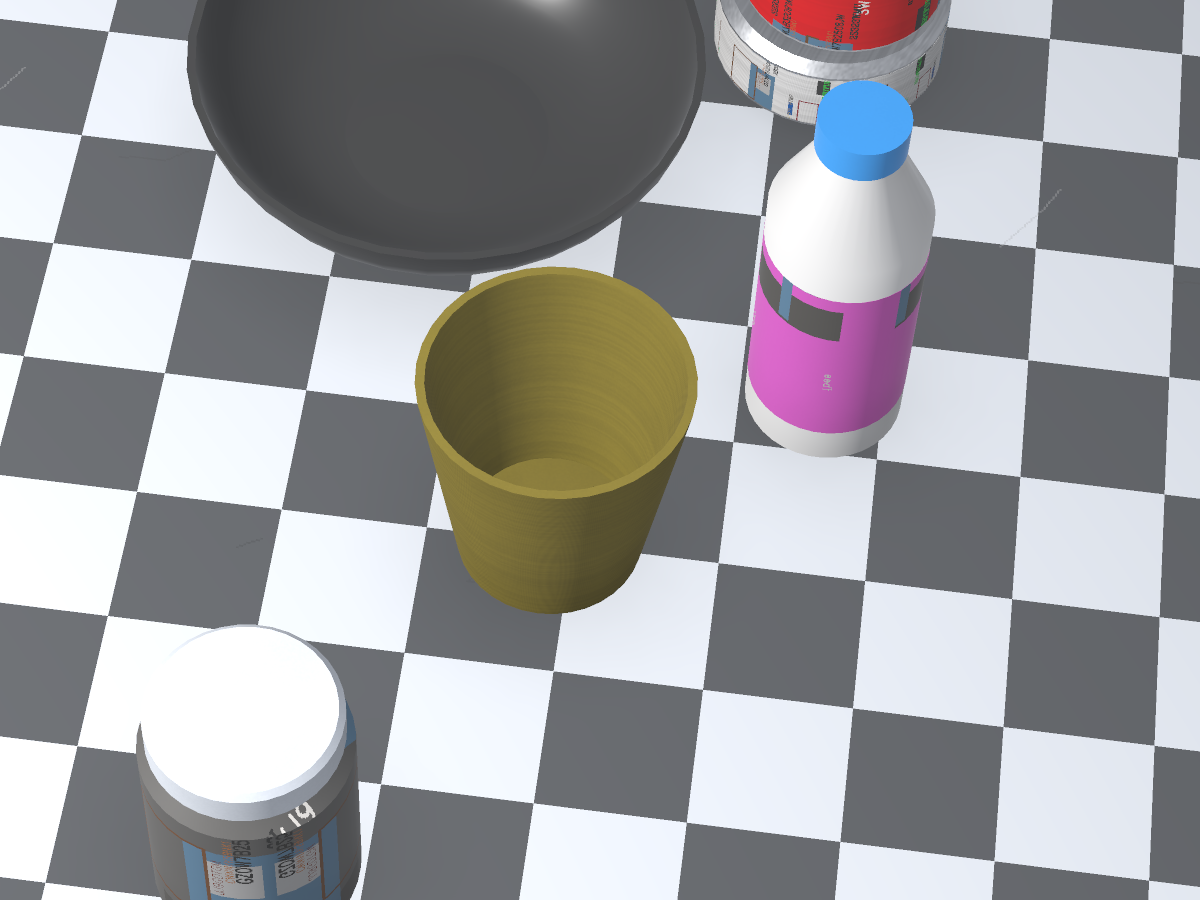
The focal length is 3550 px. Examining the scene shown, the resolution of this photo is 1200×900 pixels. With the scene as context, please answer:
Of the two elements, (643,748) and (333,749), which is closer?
(333,749)

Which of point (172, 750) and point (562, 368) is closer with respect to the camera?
point (172, 750)

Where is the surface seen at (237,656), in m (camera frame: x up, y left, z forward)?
(-0.061, 0.107, 1.047)

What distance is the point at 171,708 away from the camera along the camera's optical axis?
3.400ft

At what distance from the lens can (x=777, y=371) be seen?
1.186 metres

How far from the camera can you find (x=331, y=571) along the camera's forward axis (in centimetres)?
118.3

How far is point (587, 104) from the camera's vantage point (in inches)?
50.78

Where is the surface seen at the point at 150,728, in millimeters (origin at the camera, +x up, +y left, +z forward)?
(-81, 131, 1032)

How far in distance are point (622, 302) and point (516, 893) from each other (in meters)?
0.192

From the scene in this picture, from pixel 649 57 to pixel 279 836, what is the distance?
369 mm

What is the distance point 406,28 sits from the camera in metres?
1.308

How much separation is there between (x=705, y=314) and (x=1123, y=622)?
18.5cm

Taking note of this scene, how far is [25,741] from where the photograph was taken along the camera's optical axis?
1.143 metres

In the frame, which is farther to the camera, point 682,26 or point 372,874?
point 682,26

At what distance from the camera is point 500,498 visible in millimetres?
1102

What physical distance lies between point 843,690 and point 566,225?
20.1 cm

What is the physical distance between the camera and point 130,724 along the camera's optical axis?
1148mm
